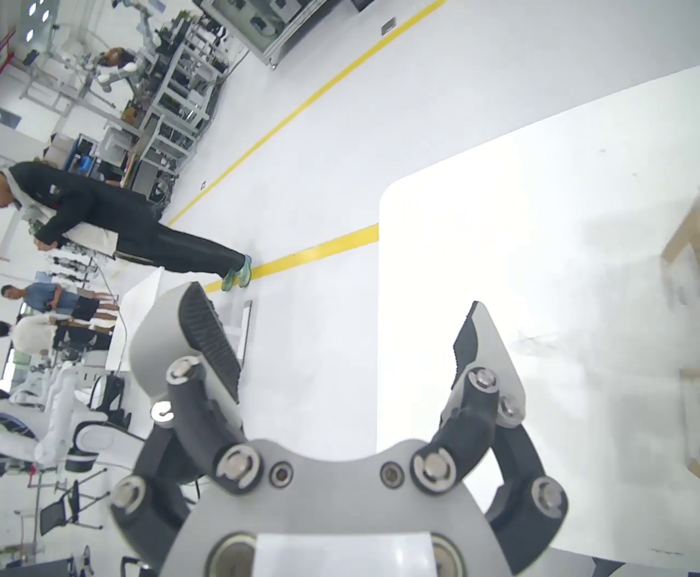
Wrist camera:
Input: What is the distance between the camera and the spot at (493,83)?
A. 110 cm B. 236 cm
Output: A. 110 cm
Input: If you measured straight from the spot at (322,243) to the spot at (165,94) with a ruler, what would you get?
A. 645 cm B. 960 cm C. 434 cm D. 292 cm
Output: C. 434 cm
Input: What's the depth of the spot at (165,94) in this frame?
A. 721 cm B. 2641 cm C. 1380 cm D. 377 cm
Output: D. 377 cm
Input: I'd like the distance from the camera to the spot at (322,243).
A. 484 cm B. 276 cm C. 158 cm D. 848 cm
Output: C. 158 cm
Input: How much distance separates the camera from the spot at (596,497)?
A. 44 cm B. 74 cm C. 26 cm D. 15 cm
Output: C. 26 cm
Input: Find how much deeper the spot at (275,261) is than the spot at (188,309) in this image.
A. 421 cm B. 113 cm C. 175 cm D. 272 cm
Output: C. 175 cm
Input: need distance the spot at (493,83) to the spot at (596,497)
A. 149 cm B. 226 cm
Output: A. 149 cm
